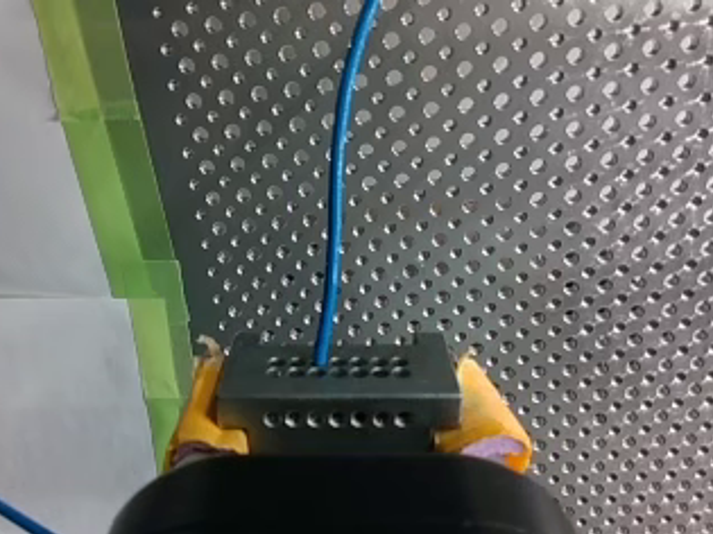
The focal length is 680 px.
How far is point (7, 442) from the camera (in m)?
0.54
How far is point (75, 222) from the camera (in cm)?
45.0
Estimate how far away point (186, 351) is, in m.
0.48
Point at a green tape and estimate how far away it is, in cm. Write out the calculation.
Pixel: (125, 227)
Opposite edges: (97, 235), (163, 218)
Size in the image = √((163 - 97)² + (235 - 218)²) = 68 px
Physical size ≈ 4.7 cm
Distance = focal length · physical size / size in the image = 680 · 4.7 / 68 = 47.0 cm
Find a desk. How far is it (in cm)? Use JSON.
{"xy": [637, 227], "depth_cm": 41.6}
